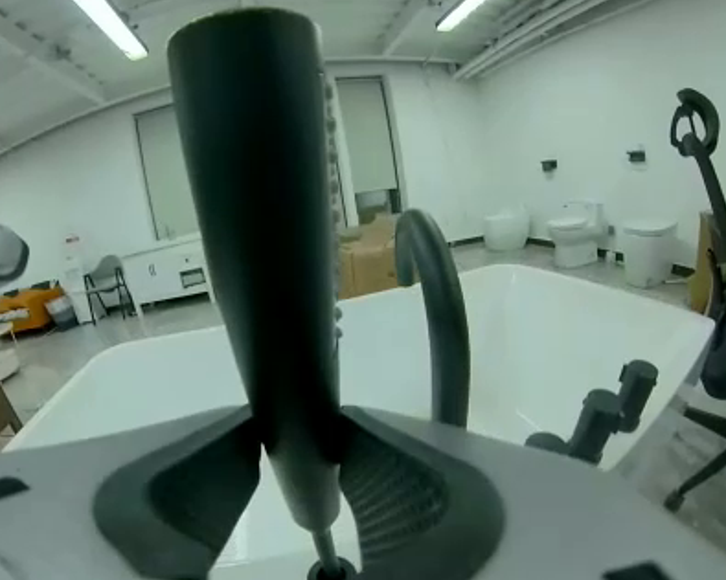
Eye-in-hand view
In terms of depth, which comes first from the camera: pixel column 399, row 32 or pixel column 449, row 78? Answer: The nearer one is pixel column 399, row 32.
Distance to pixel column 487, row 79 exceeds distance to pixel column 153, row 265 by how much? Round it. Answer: Pixel column 487, row 79 sits 80 cm further back.
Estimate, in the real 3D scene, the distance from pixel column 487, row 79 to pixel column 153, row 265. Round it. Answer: Somewhere around 525 cm.
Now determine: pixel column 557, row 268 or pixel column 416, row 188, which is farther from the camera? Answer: pixel column 416, row 188
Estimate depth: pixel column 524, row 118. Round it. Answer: Pixel column 524, row 118 sits about 319 cm away.
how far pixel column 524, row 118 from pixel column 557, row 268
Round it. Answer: 206 cm
